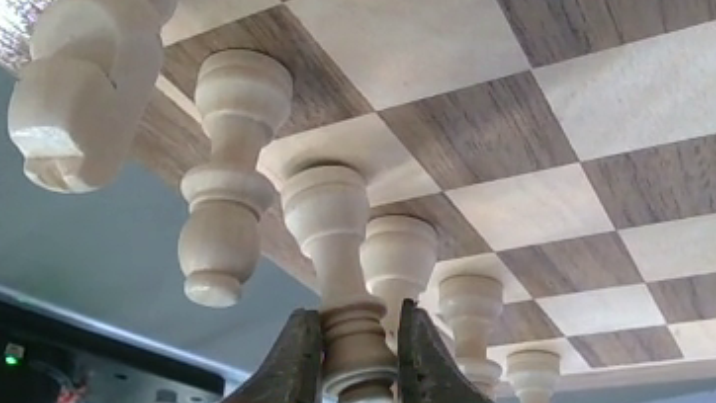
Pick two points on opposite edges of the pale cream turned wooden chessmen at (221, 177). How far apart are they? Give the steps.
Physical size ≈ 1.3 cm
Endpoints: (190, 172), (272, 185)
Size in pixels = √((272 - 190)² + (185 - 172)²) = 83 px
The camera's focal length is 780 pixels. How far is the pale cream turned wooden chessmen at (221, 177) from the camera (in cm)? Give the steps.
Distance = focal length · physical size / size in pixels = 780 · 1.3 / 83 = 12.2 cm
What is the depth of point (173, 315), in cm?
30.7
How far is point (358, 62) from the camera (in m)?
0.13
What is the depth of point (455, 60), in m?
0.13
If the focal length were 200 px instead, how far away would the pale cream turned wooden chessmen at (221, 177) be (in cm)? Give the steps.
Distance = focal length · physical size / size in pixels = 200 · 1.3 / 83 = 3.1 cm
